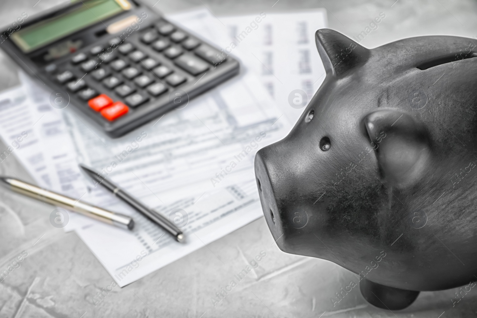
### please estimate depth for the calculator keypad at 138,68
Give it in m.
0.678 m

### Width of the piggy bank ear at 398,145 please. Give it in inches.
1.3 in

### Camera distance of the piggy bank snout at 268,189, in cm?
46.5 cm

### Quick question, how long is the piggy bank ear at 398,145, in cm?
4.8 cm

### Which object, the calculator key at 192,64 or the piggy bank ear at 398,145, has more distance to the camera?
the calculator key

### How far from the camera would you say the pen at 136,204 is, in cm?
58.5 cm

